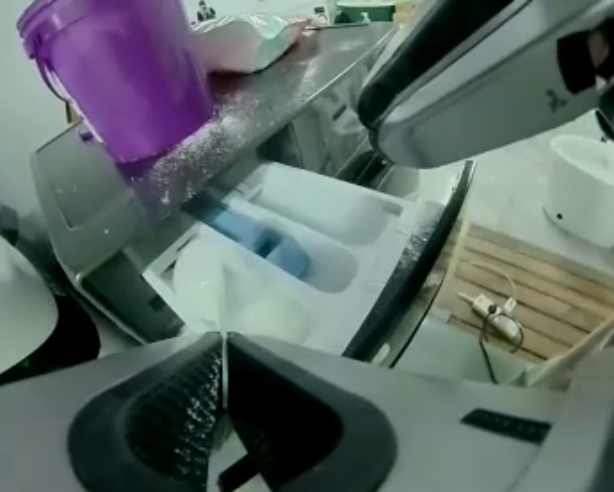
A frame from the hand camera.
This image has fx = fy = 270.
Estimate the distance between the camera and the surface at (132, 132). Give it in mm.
188mm

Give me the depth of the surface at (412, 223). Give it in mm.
186mm

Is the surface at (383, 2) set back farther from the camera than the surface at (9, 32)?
yes

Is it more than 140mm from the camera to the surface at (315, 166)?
yes

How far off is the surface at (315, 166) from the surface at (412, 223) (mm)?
118mm

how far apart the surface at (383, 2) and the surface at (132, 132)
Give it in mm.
5948mm

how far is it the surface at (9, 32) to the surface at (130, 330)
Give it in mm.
1546mm

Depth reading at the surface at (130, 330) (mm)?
174mm

